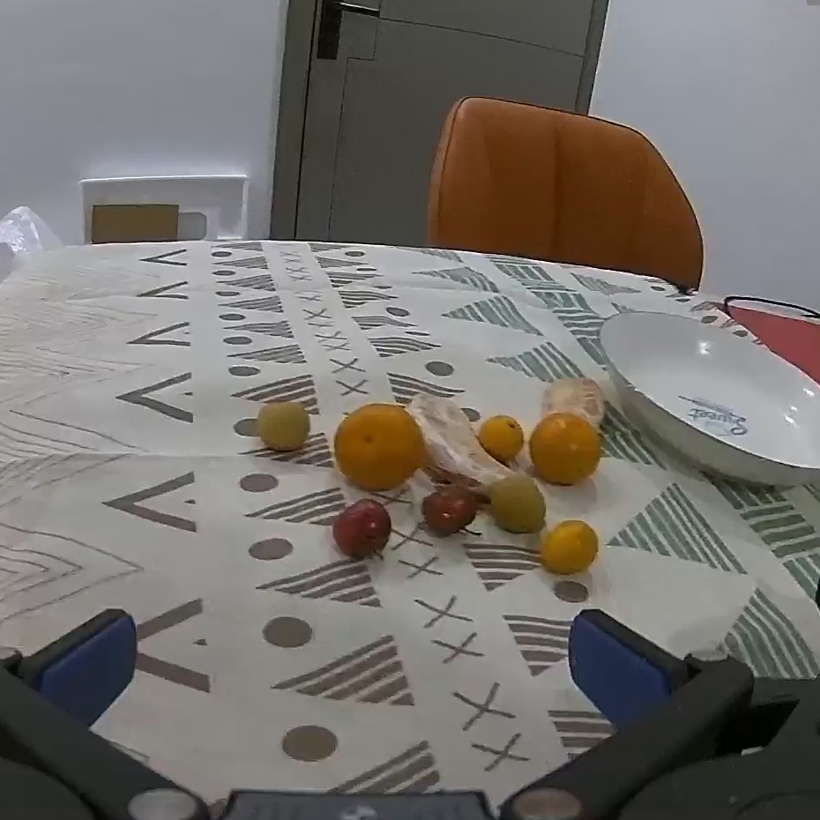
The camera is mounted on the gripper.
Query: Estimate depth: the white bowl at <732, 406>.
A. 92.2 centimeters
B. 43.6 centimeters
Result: B
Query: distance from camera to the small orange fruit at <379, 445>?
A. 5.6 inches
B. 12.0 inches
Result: B
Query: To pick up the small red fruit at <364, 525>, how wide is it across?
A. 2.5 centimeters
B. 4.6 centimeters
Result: A
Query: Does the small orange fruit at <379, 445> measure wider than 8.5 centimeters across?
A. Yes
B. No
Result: B
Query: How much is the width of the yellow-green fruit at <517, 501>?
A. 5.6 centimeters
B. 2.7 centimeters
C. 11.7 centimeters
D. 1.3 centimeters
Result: B
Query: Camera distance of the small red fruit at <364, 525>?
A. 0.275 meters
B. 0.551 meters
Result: A
